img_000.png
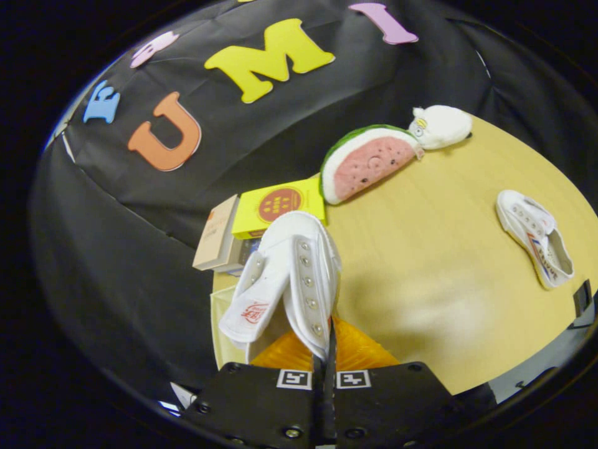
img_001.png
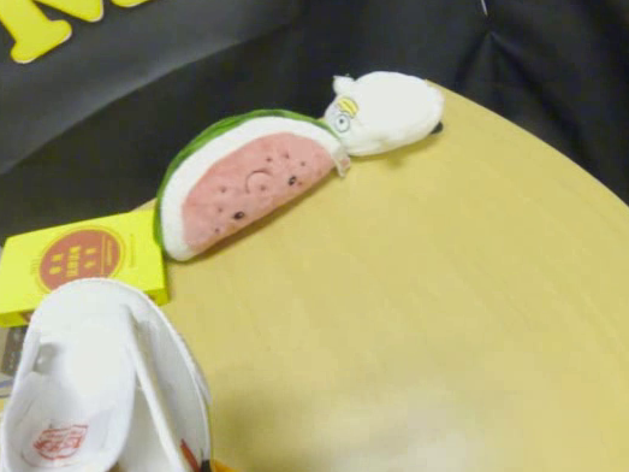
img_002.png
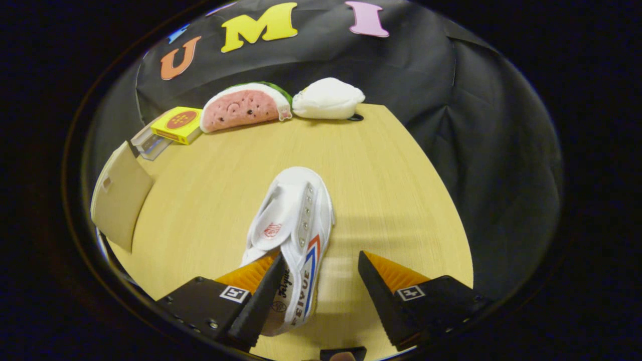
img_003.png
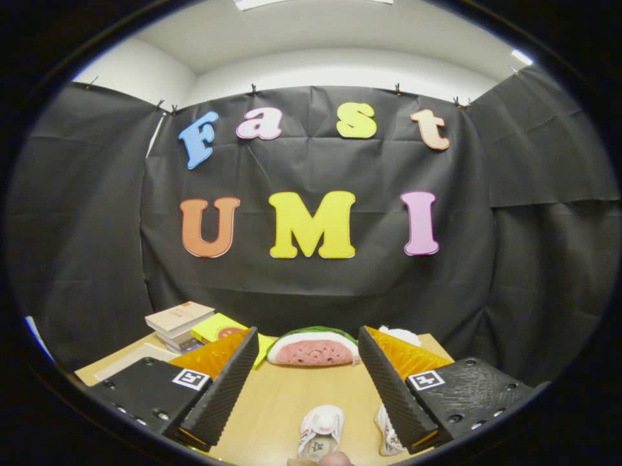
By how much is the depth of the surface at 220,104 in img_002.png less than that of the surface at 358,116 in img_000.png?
28.3 centimeters.
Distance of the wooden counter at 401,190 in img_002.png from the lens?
Roughly 23.6 centimeters.
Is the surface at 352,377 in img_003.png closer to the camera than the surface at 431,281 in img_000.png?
No.
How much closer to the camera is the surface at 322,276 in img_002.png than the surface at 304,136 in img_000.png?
51.7 centimeters.
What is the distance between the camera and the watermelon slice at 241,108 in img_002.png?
Roughly 34.9 centimeters.
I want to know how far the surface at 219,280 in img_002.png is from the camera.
Roughly 6.8 centimeters.
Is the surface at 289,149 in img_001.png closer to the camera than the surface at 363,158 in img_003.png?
Yes.
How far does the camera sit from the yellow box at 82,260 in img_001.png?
Roughly 46.9 centimeters.
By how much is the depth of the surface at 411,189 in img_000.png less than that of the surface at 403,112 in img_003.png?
40.4 centimeters.
